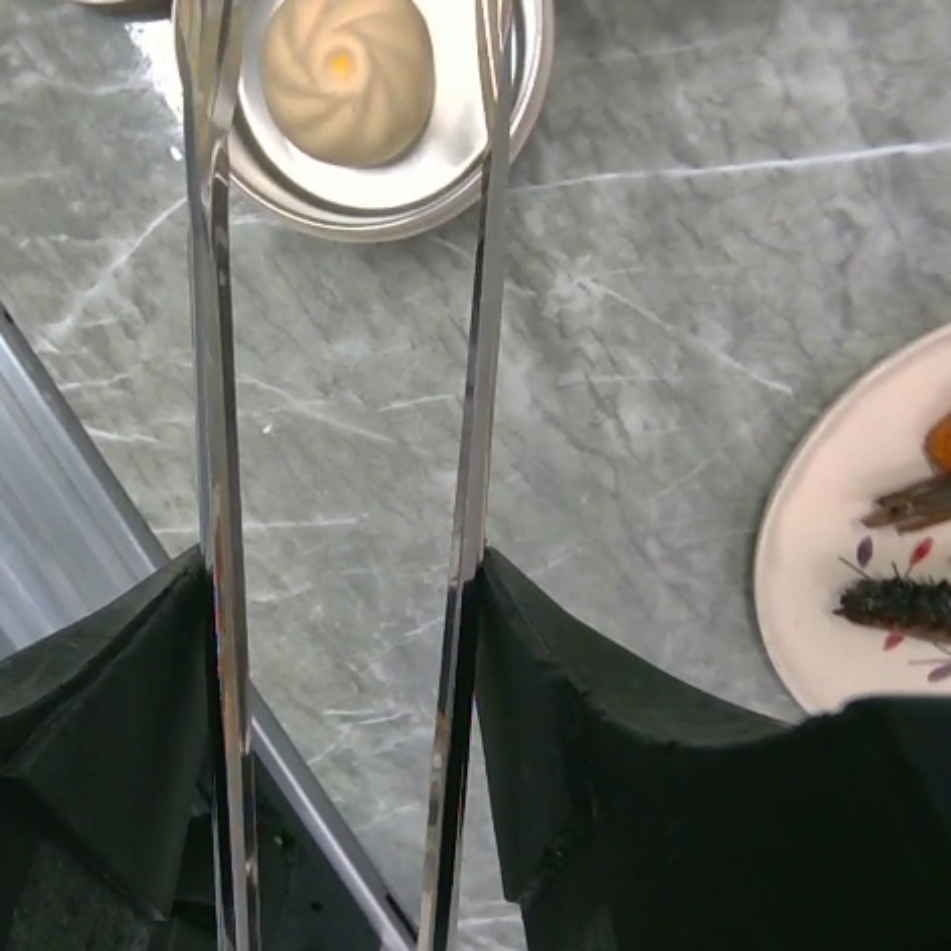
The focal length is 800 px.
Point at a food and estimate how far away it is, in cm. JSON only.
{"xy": [349, 89], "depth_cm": 24.6}
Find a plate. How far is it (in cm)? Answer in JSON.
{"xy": [865, 448], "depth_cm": 29.7}
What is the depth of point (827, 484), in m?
0.30
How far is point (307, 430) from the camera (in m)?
0.33
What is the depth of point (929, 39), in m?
0.26
